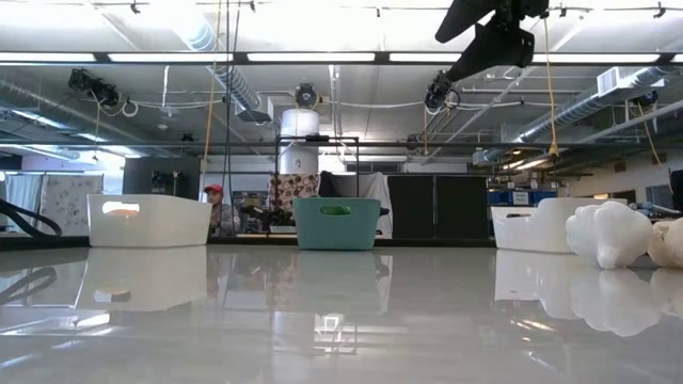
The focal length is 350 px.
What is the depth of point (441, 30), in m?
0.308
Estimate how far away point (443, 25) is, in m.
0.307
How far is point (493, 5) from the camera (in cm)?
29.1
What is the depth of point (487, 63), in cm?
35.5
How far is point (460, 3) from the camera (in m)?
0.299
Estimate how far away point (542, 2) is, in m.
0.323
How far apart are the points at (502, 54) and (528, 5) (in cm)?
4.8
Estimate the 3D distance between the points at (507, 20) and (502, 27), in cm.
1.3
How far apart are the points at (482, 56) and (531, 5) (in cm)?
5.9
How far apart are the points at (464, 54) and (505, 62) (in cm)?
4.2
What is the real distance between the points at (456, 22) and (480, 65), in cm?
7.2
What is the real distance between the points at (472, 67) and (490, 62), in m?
0.018
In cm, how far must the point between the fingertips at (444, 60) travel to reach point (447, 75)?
3.0
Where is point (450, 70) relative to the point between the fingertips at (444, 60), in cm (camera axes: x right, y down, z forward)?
1.5, 0.1, 2.7
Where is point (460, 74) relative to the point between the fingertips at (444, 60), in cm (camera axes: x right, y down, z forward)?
2.3, 0.6, 2.2
